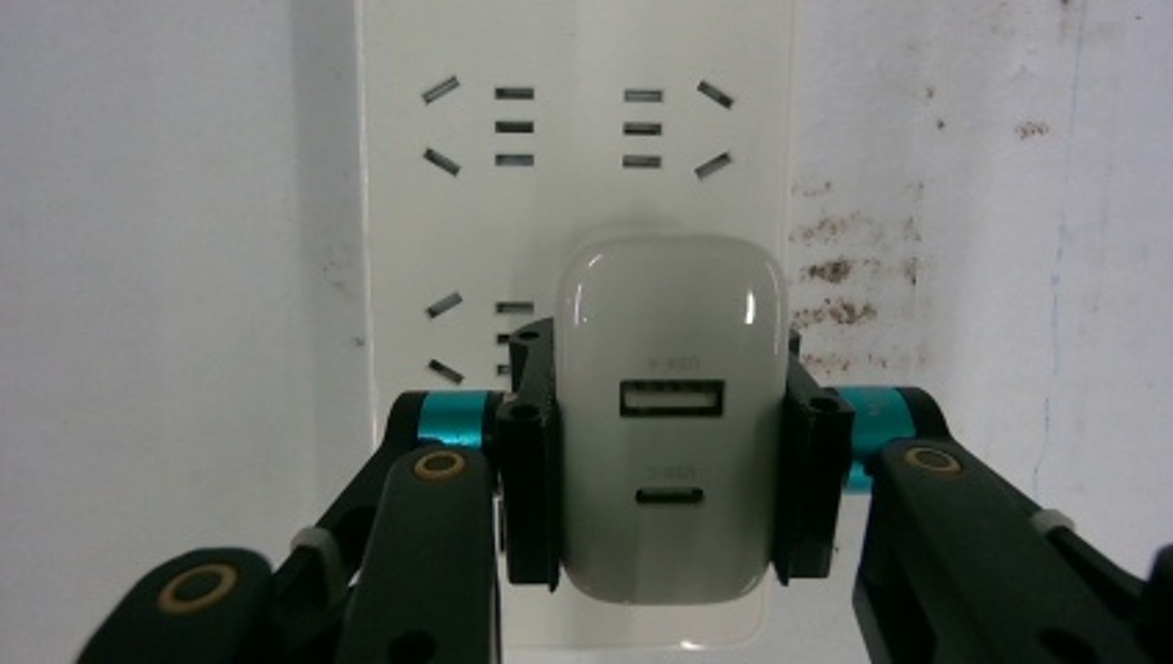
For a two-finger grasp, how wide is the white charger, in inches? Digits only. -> 1.2
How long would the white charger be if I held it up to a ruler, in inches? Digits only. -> 2.1
